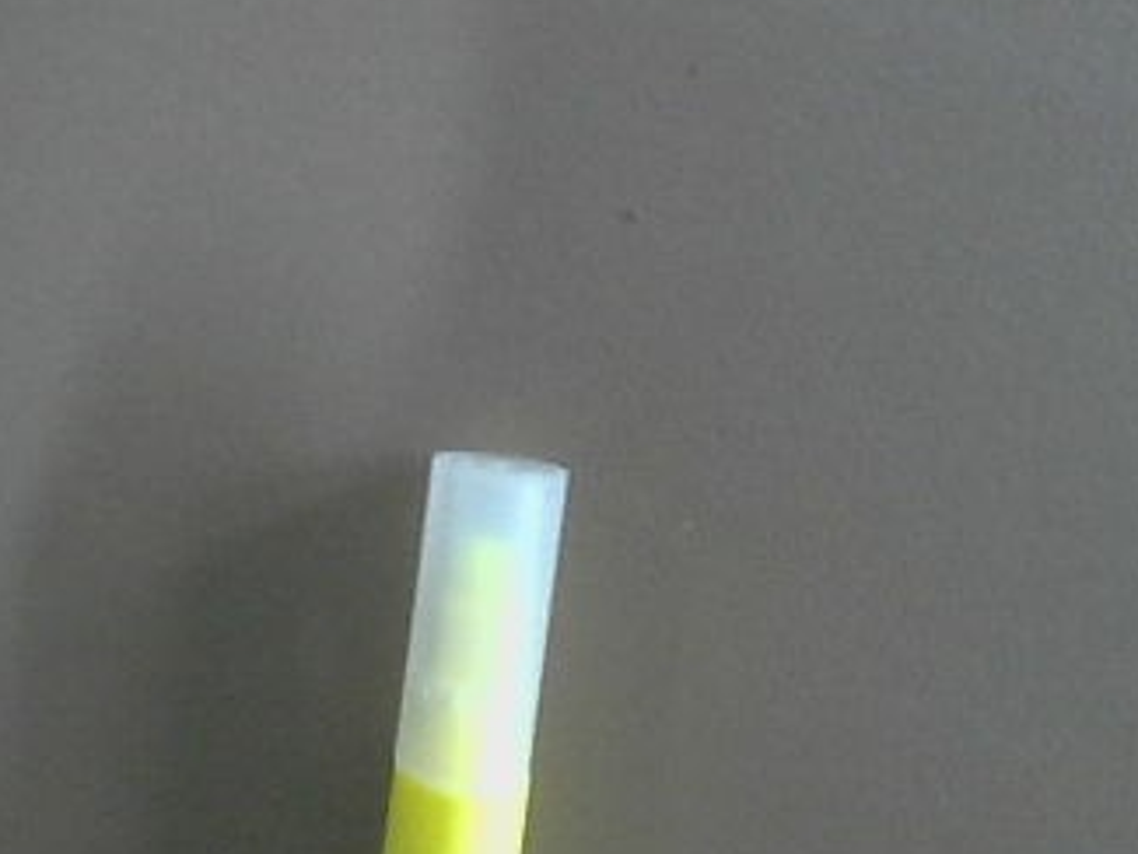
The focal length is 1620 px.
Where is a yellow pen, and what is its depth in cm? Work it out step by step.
Pixel: (498, 505)
Edge pixels: (394, 783), (526, 800)
Apparent size = √((526 − 394)² + (800 − 783)²) = 133 px
Real size ≈ 1.5 cm
Distance from the camera = focal length × real size / apparent size = 1620 × 1.5 / 133 = 18.3 cm
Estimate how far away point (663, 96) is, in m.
0.192
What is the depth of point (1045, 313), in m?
0.193
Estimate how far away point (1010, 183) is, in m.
0.193
